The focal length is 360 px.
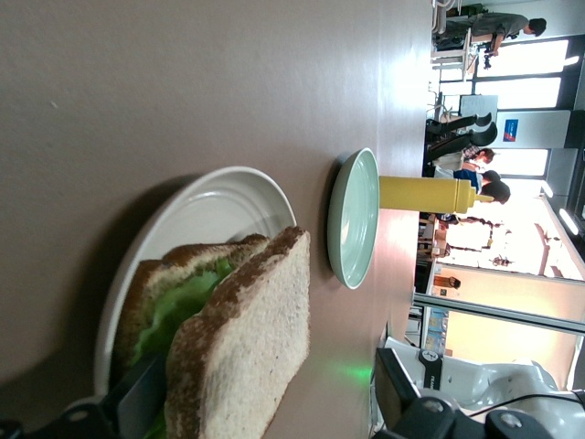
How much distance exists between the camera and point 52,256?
0.492ft

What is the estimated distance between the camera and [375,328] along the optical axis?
0.827 metres

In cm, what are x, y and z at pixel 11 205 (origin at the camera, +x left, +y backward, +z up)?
(10.9, -13.4, 0.7)

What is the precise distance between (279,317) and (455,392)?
78.8 centimetres

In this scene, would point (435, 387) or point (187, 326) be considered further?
point (435, 387)

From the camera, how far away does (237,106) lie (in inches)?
10.17

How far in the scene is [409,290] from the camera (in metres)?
1.389

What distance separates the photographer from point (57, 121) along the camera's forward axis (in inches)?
5.77

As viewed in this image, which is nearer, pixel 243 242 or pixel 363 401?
pixel 243 242

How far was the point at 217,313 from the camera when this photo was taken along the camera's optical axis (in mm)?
160

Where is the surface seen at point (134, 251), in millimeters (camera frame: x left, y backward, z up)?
(74, -162, -13)

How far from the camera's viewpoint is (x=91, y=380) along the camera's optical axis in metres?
0.172

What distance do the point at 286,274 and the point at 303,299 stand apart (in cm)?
4.6

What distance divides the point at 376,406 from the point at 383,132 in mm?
665

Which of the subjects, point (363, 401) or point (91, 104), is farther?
point (363, 401)

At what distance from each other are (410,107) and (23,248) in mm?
1007

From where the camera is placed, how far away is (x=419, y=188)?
0.634 m

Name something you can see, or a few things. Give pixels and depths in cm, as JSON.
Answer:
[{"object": "top slice", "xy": [247, 339], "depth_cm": 17.2}]
